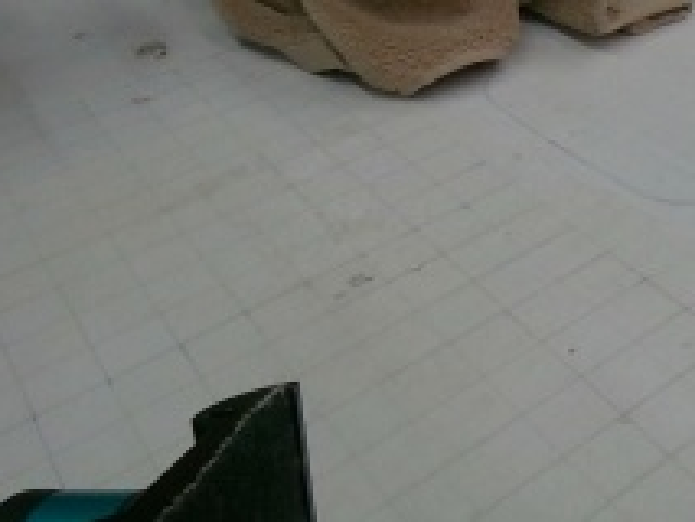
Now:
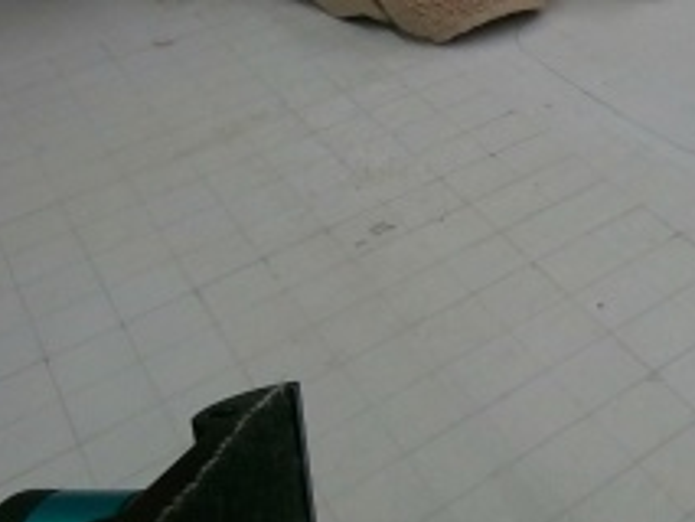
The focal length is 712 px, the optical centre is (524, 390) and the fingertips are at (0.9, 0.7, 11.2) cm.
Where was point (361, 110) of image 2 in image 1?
[336, 163]
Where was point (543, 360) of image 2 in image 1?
[518, 405]
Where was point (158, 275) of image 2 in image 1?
[143, 331]
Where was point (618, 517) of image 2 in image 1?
out of view
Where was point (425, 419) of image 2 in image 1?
[407, 466]
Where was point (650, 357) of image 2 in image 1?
[620, 399]
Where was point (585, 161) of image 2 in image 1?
[554, 210]
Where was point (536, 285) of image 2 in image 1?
[510, 333]
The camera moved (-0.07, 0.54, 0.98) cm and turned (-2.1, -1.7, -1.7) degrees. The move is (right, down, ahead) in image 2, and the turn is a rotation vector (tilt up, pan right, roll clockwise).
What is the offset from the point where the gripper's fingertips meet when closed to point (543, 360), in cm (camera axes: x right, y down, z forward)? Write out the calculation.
Match in image 1: (518, 405)
Lens distortion: small
With the camera's turn undone = (518, 405) rotated by (2.1, 1.7, 1.7) degrees = (539, 379)
Parallax in y = 379 - 360 = 19 px
Pixels from centre = 379 - 390 = -11 px
Depth = (focal length × move down - pixels from centre × move ahead) / parallax = (712 × 0.54 - (-11) × 0.98) / 19 = (384.48 - (-10.78)) / 19 = 395.26 / 19 = 20.8 cm
Right of the camera = (x - centre x) × depth / focal length = (543 - 524) × 20.8 / 712 = 0.6 cm
Down from the camera = (y - centre y) × depth / focal length = (360 - 390) × 20.8 / 712 = -0.9 cm
From the fingertips = (right, down, depth) - fingertips = (0.6, -0.9, 20.8) - (0.9, 0.7, 11.2) = (-0.3, -1.6, 9.6) cm
Between the fingers? no
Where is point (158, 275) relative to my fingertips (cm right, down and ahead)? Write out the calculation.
Match in image 1: (143, 331)
Lens distortion: small
With the camera's turn undone = (143, 331) rotated by (2.1, 1.7, 1.7) degrees = (171, 295)
Parallax in y = 295 - 275 = 20 px
Pixels from centre = 295 - 390 = -95 px
Depth = (focal length × move down - pixels from centre × move ahead) / parallax = (712 × 0.54 - (-95) × 0.98) / 20 = (384.48 - (-93.1)) / 20 = 477.58 / 20 = 23.9 cm
Right of the camera = (x - centre x) × depth / focal length = (158 - 524) × 23.9 / 712 = -12.3 cm
Down from the camera = (y - centre y) × depth / focal length = (275 - 390) × 23.9 / 712 = -3.9 cm
From the fingertips = (right, down, depth) - fingertips = (-12.3, -3.9, 23.9) - (0.9, 0.7, 11.2) = (-13.2, -4.6, 12.7) cm
Between the fingers? no
